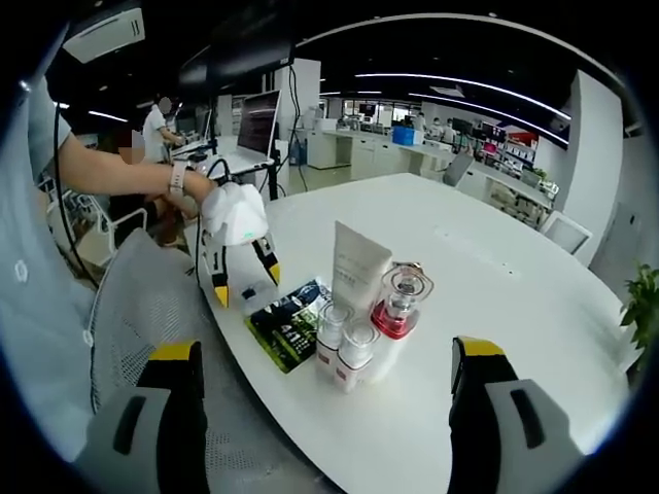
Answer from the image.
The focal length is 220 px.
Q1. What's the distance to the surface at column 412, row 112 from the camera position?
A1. 181.3 inches

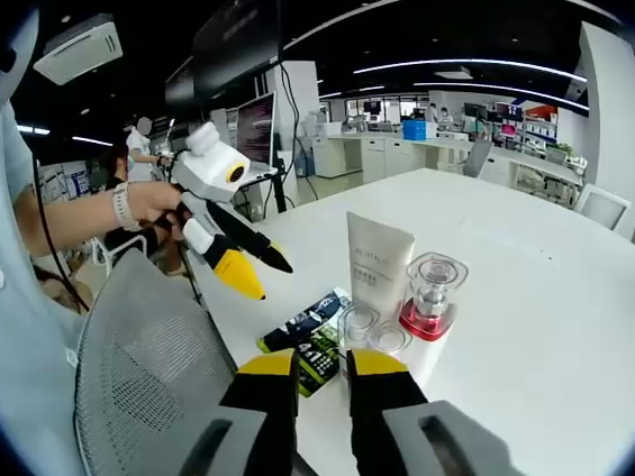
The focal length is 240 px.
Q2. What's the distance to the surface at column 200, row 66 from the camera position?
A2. 26.6 inches

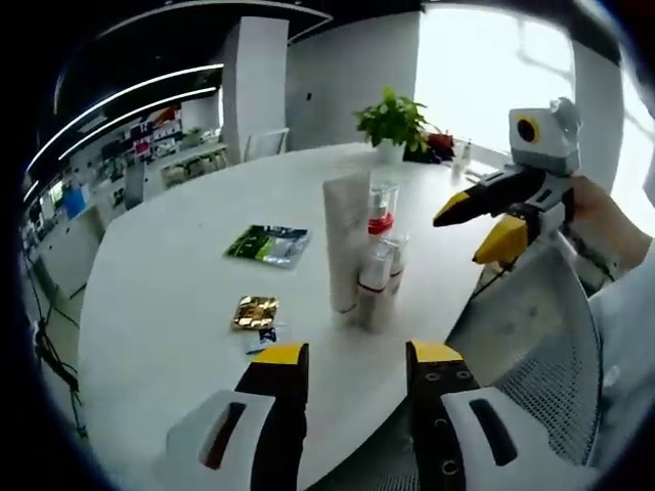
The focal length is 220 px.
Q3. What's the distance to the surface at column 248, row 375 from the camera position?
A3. 2.9 inches

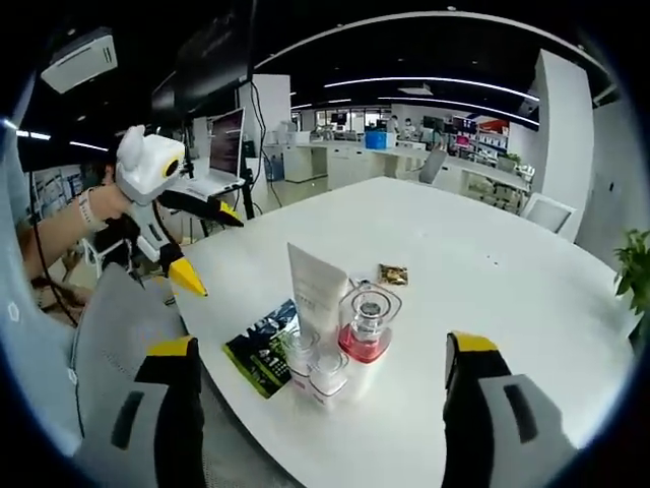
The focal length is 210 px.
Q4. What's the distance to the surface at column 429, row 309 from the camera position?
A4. 12.9 inches

